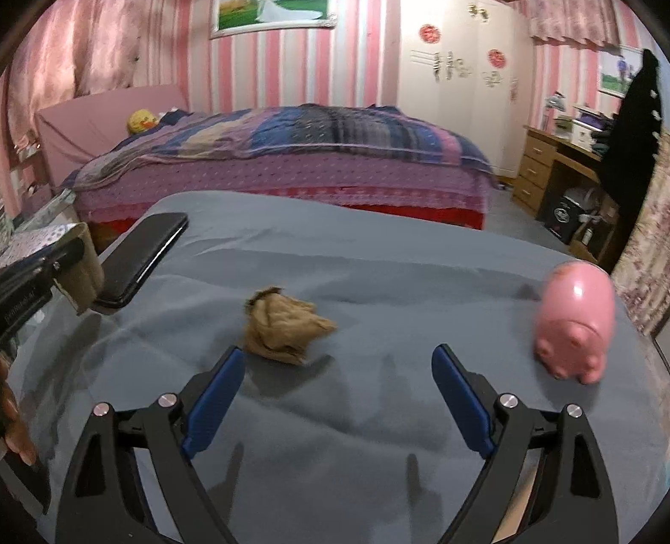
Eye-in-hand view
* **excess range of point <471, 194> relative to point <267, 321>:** 33.6 inches
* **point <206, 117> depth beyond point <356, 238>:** 69.3 inches
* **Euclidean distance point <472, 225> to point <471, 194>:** 6.2 inches
